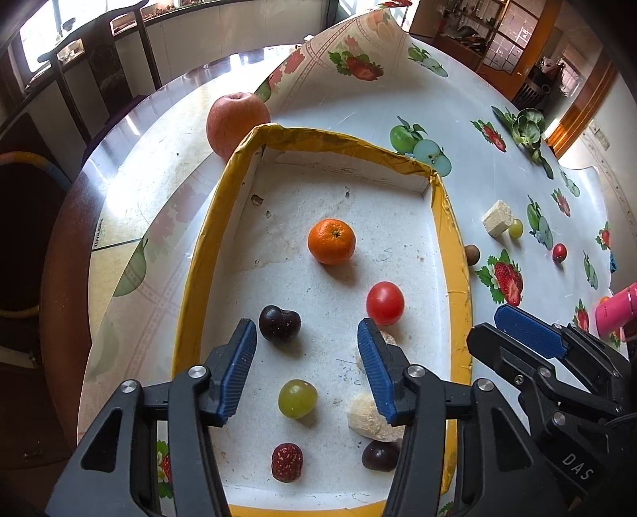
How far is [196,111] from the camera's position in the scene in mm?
320

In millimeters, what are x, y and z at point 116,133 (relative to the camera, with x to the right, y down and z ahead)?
(-340, -227, 293)

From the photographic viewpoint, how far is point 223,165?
234 mm

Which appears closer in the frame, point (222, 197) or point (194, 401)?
point (194, 401)

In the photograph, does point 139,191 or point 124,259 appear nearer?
point 124,259

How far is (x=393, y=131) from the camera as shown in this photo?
27.0 centimetres

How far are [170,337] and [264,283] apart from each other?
0.09 meters

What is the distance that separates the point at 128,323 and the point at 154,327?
0.074 feet

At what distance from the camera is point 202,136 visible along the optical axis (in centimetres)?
29.3

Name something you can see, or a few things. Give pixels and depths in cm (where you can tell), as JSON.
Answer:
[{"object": "wrinkled red jujube", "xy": [286, 462], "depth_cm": 11.5}, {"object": "pale green grape", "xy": [297, 398], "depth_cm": 13.3}, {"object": "small red fruit", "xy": [559, 251]}, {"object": "dark purple heart-shaped cherry", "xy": [279, 323], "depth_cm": 15.1}, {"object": "round red cherry tomato", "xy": [384, 303], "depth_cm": 16.4}, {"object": "small orange mandarin", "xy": [331, 241], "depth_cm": 17.2}]

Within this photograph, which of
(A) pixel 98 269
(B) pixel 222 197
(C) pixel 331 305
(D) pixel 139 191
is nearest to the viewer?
(B) pixel 222 197

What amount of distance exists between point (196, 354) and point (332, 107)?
0.31 m

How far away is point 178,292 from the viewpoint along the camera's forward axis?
174 millimetres

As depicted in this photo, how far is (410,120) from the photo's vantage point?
0.906 feet

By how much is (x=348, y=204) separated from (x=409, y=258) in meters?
0.07

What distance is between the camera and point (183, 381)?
6.8 centimetres

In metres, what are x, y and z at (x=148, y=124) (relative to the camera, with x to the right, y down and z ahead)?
(-0.269, -0.231, 0.303)

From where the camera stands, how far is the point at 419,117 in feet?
0.91
